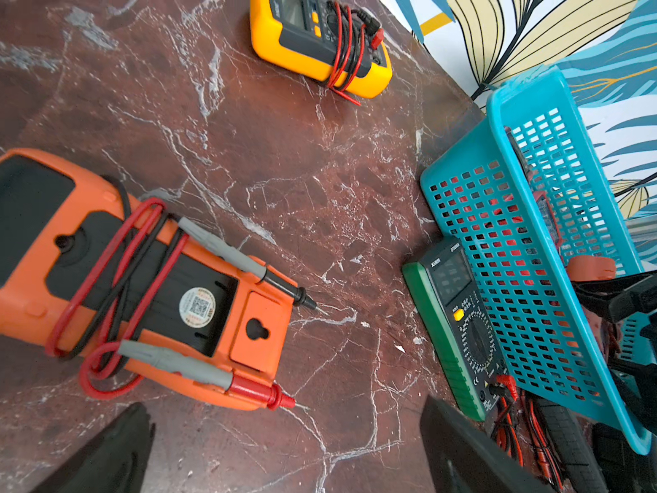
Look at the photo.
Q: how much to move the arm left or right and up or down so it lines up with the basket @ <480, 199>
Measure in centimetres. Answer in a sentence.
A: That's 19.5 cm right and 0.3 cm up.
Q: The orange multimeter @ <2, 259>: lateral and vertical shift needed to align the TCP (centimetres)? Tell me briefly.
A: Just 11.6 cm left and 3.4 cm up.
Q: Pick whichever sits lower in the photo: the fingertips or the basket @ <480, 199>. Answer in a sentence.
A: The fingertips are lower in the photo.
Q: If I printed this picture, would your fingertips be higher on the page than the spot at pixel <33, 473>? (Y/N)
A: Y.
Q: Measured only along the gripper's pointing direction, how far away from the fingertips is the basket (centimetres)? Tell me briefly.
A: Around 21.5 cm to go.
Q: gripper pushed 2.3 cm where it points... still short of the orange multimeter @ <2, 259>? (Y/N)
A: Y
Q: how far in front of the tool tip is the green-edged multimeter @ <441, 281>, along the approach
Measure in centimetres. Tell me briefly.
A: About 18.5 cm.
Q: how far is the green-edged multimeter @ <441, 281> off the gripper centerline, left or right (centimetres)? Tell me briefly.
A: Probably 15.8 cm right.
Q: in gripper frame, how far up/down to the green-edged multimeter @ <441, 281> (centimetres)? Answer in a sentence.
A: Move 7.0 cm down.
